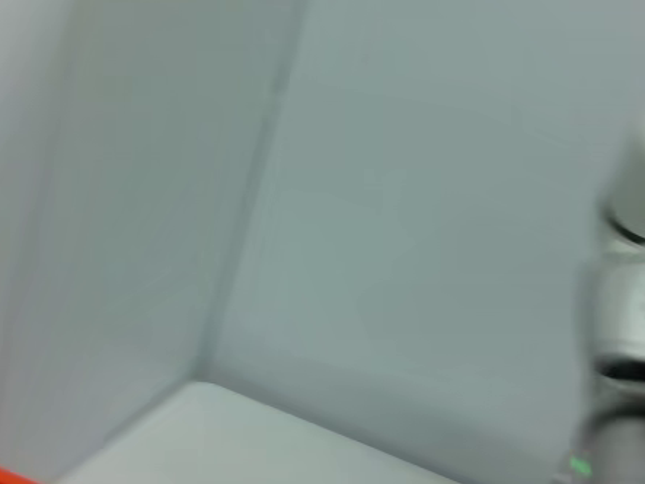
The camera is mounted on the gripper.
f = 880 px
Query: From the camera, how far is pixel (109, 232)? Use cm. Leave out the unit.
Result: 64.9
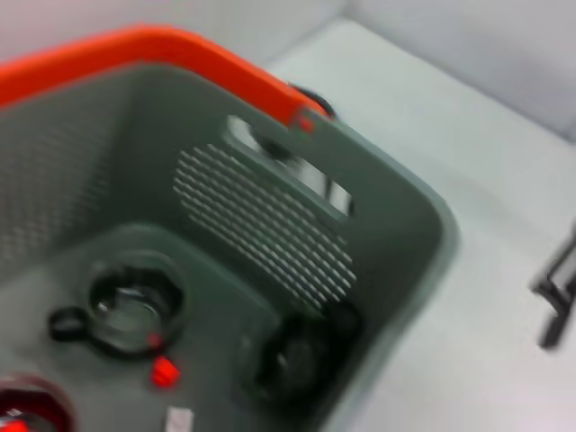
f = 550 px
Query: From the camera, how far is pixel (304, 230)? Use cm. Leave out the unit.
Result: 40.7
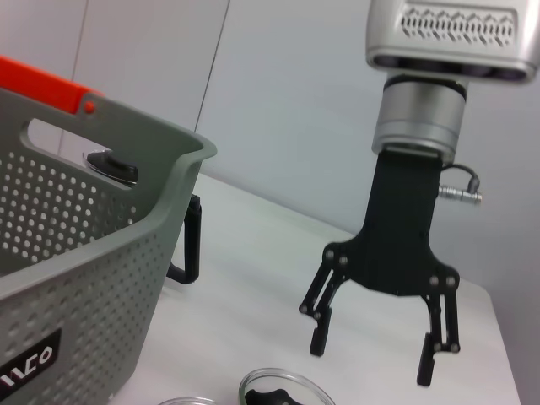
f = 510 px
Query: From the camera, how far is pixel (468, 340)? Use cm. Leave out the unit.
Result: 65.4
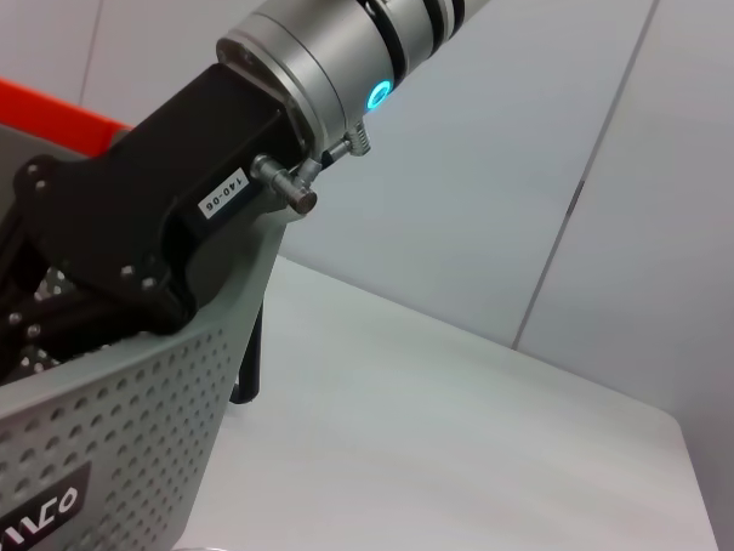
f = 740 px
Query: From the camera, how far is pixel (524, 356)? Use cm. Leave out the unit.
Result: 87.5
